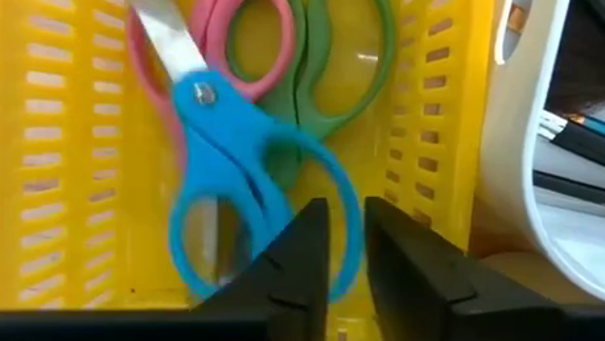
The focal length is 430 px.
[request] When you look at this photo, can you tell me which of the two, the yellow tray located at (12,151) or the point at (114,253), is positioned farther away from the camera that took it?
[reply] My answer is the point at (114,253).
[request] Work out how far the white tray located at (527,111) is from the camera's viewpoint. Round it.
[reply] About 8 cm from the camera.
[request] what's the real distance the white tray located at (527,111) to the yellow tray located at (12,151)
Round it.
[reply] My estimate is 12 cm.
